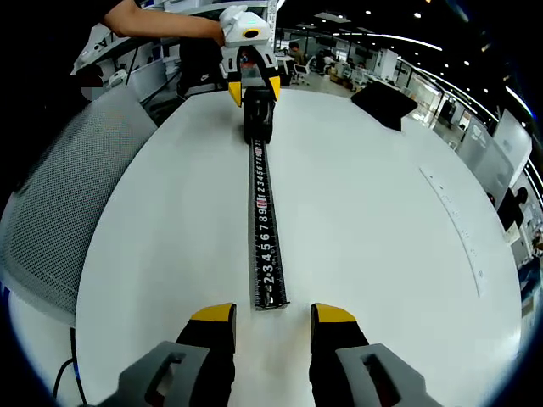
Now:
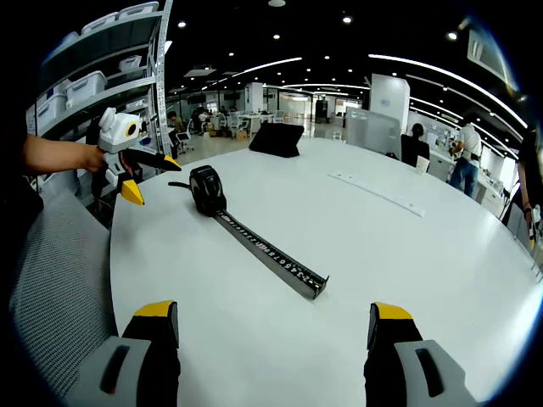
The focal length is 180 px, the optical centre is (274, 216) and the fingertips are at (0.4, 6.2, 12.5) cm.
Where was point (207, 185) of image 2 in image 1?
[253, 107]
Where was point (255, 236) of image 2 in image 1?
[267, 187]
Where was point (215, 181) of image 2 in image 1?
[263, 105]
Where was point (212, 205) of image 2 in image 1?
[252, 131]
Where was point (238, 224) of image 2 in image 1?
[265, 164]
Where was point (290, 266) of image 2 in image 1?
[267, 250]
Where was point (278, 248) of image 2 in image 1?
[276, 217]
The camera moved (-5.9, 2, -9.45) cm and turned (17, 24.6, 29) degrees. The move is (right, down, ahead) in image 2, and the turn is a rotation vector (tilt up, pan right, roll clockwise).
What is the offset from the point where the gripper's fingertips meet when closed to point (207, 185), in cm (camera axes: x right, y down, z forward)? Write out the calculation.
In image 1: (253, 107)
Lens distortion: large, but it has little effect on this depth
Corrected for the turn = (253, 107) rotated by (-17, -24.6, -29) degrees = (131, 200)
Shift in x = 131 - 207 = -76 px
Pixels from centre = 131 - 274 = -143 px
Depth = (focal length × move right - pixels from centre × move ahead) / shift = (180 × (-5.9) - (-143) × (-9.45)) / (-76) = (-1062 - 1351.35) / (-76) = -2413.35 / (-76) = 31.8 cm
Right of the camera ≈ -12.6 cm
Down from the camera ≈ -5.8 cm
From the fingertips = (right, down, depth) - fingertips = (-12.6, -5.8, 31.8) - (0.4, 6.2, 12.5) = (-13.0, -12.0, 19.3) cm
Between the fingers? no
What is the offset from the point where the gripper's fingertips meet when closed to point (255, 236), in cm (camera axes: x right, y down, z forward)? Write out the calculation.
In image 1: (267, 187)
Lens distortion: small
Corrected for the turn = (267, 187) rotated by (-17, -24.6, -29) degrees = (185, 268)
Shift in x = 185 - 255 = -70 px
Pixels from centre = 185 - 274 = -89 px
Depth = (focal length × move right - pixels from centre × move ahead) / shift = (180 × (-5.9) - (-89) × (-9.45)) / (-70) = (-1062 - 841.05) / (-70) = -1903.05 / (-70) = 27.2 cm
Right of the camera = (x - centre x) × depth / focal length = (255 - 274) × 27.2 / 180 = -2.9 cm
Down from the camera = (y - centre y) × depth / focal length = (236 - 216) × 27.2 / 180 = 3.0 cm
From the fingertips = (right, down, depth) - fingertips = (-2.9, 3.0, 27.2) - (0.4, 6.2, 12.5) = (-3.3, -3.2, 14.7) cm
Between the fingers? no
